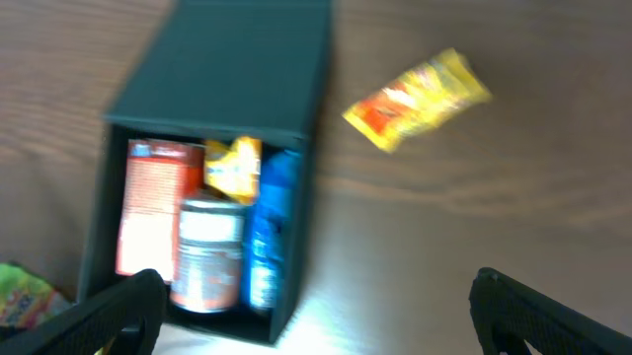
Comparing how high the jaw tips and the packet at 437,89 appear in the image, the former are lower.
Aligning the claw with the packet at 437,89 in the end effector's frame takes 12.0 cm to the right and 1.9 cm up.
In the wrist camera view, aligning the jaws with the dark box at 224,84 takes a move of 8.9 cm to the left and 2.3 cm up.
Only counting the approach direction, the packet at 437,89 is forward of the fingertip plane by 24.9 cm.
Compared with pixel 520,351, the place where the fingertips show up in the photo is higher.
